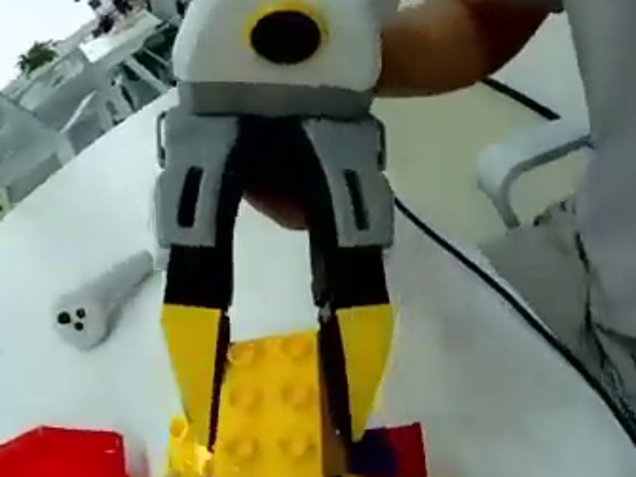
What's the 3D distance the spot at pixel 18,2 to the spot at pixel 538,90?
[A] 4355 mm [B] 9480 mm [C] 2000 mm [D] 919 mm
A
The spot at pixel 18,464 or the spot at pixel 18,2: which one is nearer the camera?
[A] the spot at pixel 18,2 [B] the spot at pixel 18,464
B
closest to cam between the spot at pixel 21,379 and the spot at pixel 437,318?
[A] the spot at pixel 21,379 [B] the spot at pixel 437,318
B
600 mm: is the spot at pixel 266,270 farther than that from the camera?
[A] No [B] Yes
A
